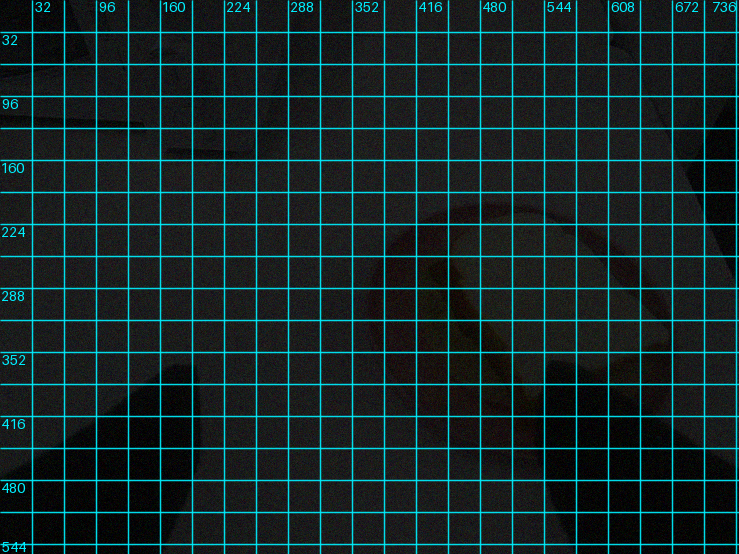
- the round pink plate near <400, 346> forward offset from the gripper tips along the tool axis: 10.0 inches
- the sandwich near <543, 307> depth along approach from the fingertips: 9.1 inches
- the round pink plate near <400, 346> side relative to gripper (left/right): right
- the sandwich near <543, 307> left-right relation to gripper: right
